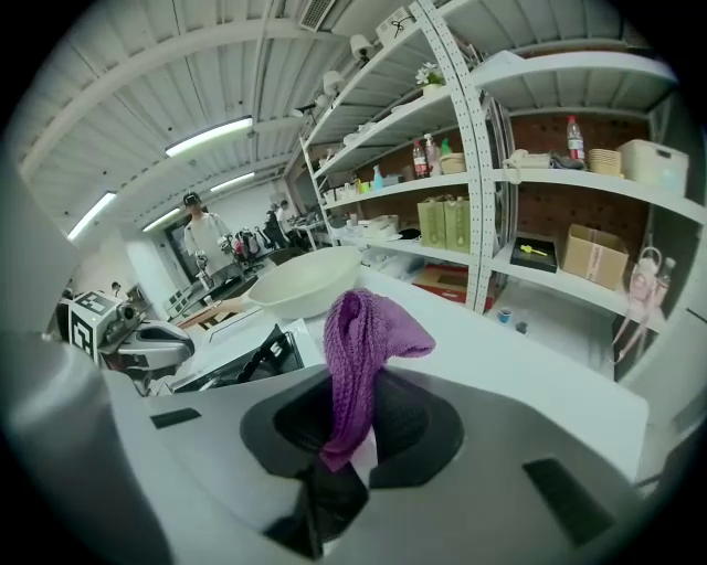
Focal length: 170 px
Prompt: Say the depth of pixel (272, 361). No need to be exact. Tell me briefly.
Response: Measured from the camera, pixel (272, 361) is 171mm away.

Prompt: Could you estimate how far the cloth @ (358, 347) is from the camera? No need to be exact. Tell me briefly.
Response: The depth of the cloth @ (358, 347) is 87mm.

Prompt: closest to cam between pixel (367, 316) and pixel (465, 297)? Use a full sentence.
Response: Looking at pixel (367, 316) and pixel (465, 297), the camera sits closer to pixel (367, 316).

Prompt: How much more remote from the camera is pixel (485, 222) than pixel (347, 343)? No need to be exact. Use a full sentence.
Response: Pixel (485, 222) is more remote from the camera than pixel (347, 343) by 546mm.

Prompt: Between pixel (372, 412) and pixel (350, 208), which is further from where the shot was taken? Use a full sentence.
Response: In terms of distance to the camera, between pixel (350, 208) and pixel (372, 412) the larger belongs to pixel (350, 208).

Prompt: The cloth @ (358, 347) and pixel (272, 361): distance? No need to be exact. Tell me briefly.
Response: The distance of the cloth @ (358, 347) from pixel (272, 361) is about 139mm.

